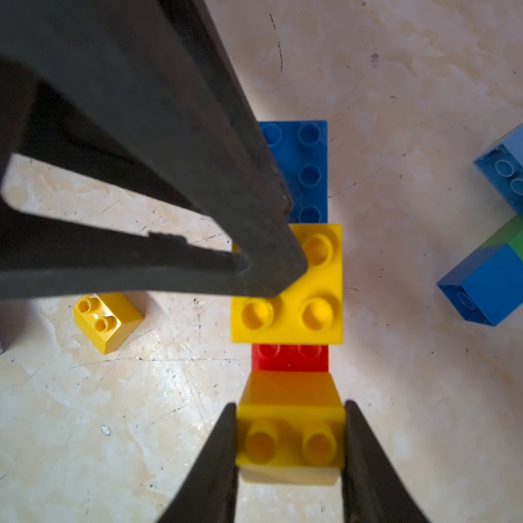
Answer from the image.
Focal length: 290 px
Someone meant to say 'the left one' of the blue brick at [296, 140] and the small yellow sloped lego brick at [107, 318], as the camera sees them, but said 'the right one' by mistake. Which did they intend, the blue brick at [296, 140] or the small yellow sloped lego brick at [107, 318]?
Options: the blue brick | the small yellow sloped lego brick
Answer:
the small yellow sloped lego brick
If a finger tracing straight across the picture must touch the small yellow sloped lego brick at [107, 318] before the blue brick at [296, 140], does it start from the right or left?
Options: left | right
Answer:
left
In a Cartesian frame with y pointing up over the image, would subtracting the y of the small yellow sloped lego brick at [107, 318] from the y of the blue brick at [296, 140] give a positive or negative number?
Options: negative | positive
Answer:
positive
